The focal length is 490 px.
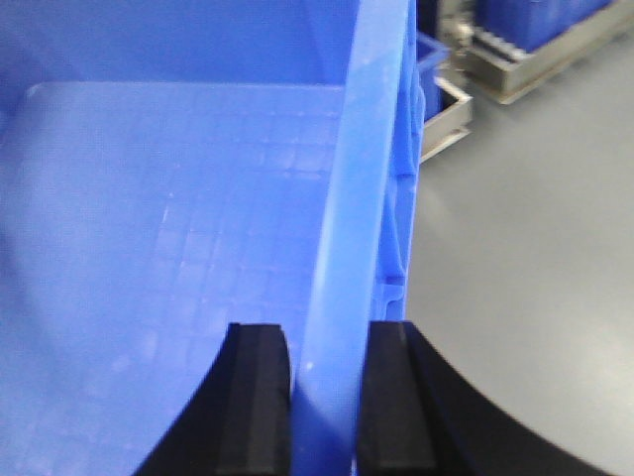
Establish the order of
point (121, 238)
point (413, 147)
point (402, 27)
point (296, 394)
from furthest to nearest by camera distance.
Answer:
point (121, 238)
point (413, 147)
point (402, 27)
point (296, 394)

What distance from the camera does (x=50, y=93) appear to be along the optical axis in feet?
1.253

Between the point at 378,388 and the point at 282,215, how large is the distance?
0.714 ft

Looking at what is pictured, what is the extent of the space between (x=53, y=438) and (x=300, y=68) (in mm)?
270

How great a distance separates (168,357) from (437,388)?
0.228 meters

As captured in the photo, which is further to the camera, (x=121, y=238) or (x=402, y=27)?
(x=121, y=238)

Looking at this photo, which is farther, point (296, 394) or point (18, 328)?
point (18, 328)

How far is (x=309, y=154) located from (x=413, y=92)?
10.8 cm

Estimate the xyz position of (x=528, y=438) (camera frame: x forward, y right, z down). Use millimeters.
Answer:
(72, 31, 32)

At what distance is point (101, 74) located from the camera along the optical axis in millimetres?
371

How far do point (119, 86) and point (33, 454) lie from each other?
252 millimetres

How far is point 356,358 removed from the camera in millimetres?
105

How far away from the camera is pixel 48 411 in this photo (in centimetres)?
28.5

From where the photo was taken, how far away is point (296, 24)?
0.948ft

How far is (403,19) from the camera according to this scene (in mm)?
147

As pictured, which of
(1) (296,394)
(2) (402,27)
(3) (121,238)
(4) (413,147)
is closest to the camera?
(1) (296,394)

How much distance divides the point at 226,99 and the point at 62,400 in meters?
0.218

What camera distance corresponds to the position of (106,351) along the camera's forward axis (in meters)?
0.293

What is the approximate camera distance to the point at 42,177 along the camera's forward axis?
0.354m

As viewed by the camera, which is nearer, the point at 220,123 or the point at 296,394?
the point at 296,394

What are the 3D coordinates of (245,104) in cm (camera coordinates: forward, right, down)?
(34.3, -5.0, -8.2)

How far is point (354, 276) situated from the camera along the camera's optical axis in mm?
112

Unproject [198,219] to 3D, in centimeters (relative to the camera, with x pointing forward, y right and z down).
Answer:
(31.6, -7.6, -0.1)
